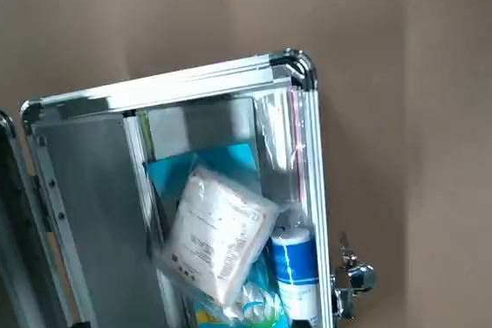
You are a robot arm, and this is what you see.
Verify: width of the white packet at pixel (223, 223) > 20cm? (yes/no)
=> No.
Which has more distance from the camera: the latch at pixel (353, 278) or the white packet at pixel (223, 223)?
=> The white packet.
